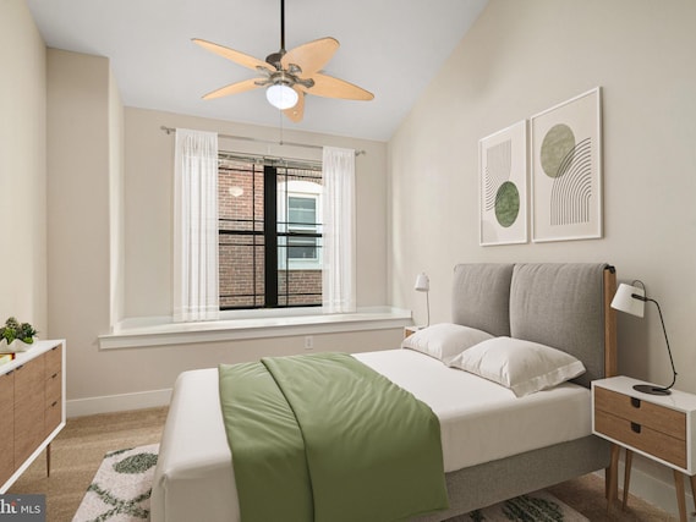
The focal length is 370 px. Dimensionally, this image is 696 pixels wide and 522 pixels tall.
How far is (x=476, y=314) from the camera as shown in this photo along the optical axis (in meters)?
2.72

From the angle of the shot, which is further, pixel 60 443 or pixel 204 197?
pixel 204 197

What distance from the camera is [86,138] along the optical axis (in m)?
2.91

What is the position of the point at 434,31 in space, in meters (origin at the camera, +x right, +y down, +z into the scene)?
(0.73, -1.92, 3.09)

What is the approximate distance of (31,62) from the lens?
2528 millimetres

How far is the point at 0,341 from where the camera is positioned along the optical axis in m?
1.79

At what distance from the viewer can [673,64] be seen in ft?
5.75

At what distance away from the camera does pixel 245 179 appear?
13.6 ft

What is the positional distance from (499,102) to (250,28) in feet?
6.43

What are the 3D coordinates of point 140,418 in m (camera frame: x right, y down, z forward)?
(-1.61, 1.22, 2.89)

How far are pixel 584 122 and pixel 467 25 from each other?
59.3 inches

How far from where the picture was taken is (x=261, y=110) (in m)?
3.80

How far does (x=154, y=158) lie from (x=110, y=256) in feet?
3.72

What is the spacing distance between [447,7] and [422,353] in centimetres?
267

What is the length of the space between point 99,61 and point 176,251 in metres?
1.64

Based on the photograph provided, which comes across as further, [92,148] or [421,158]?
[421,158]

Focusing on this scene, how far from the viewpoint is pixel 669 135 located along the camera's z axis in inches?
69.8

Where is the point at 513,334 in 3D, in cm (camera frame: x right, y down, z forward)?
(107, 48, 239)

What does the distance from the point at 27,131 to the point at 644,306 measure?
3.77 meters

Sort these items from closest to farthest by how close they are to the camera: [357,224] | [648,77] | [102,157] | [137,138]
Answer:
[648,77], [102,157], [137,138], [357,224]

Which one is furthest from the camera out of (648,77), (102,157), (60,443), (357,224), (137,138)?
(357,224)

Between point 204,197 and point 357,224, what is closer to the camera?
point 204,197

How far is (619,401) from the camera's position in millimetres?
1627
